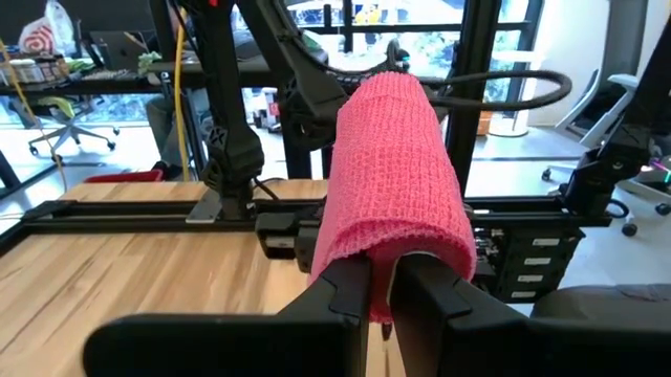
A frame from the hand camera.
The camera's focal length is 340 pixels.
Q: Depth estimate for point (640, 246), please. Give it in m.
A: Estimated at 1.683 m.
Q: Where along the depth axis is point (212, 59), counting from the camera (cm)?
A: Somewhere near 45.6 cm.
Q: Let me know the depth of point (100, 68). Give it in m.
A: 1.973 m, roughly.
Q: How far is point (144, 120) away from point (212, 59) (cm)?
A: Close to 344.0 cm.
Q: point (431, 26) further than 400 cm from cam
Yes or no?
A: No.
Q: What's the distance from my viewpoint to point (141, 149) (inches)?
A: I'd estimate 121.8 in.
